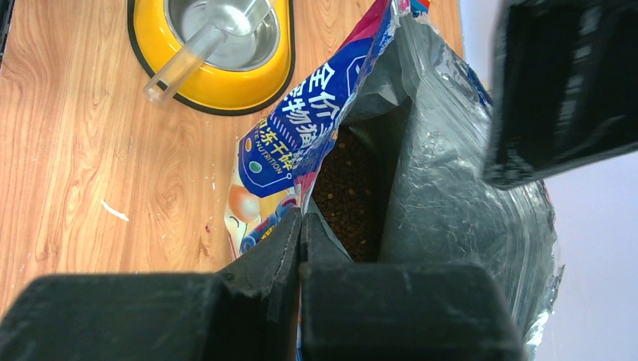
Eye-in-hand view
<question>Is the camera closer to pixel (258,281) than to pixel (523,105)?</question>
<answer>Yes.</answer>
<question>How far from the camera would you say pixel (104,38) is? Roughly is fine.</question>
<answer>About 364 millimetres.</answer>
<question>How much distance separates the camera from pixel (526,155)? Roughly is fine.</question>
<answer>About 123 millimetres.</answer>
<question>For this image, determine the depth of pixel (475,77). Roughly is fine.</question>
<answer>About 154 millimetres.</answer>
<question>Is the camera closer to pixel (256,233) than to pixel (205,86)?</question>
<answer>Yes.</answer>
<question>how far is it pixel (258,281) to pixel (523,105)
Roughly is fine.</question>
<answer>About 106 millimetres.</answer>
